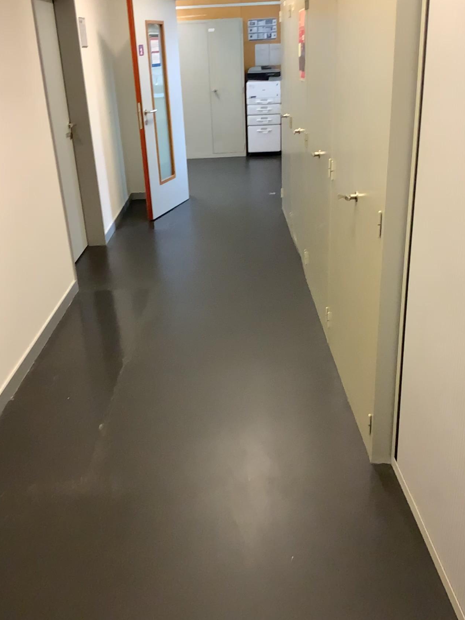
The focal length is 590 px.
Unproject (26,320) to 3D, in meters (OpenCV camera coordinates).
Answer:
(-1.08, 0.06, 3.06)

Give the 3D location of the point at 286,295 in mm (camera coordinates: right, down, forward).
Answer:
(357, -94, 3915)

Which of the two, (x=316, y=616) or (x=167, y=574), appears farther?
(x=167, y=574)

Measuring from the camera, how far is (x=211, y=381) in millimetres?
2932

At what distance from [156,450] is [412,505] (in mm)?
1025

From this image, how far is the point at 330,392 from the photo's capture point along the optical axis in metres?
2.79

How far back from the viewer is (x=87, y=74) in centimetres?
488

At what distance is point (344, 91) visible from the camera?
2.46 metres

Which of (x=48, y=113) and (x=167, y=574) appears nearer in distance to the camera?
(x=167, y=574)

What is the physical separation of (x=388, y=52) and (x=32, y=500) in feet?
6.51

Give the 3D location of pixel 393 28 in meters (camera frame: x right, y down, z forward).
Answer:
(0.48, -0.84, 1.74)

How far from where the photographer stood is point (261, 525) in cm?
204

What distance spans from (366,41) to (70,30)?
3282mm

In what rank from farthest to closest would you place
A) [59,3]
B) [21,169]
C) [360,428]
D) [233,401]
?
[59,3]
[21,169]
[233,401]
[360,428]

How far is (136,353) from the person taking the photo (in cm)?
323

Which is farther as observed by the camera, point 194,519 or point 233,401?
point 233,401

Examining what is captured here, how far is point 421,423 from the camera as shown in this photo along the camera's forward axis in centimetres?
187

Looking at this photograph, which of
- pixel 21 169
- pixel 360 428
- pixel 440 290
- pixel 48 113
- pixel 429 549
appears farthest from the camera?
pixel 48 113

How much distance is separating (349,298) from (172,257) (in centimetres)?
245

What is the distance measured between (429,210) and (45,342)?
2404 millimetres

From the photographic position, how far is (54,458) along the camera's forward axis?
2.42 meters

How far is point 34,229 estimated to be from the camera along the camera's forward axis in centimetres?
323

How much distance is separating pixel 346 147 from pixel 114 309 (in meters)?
1.93
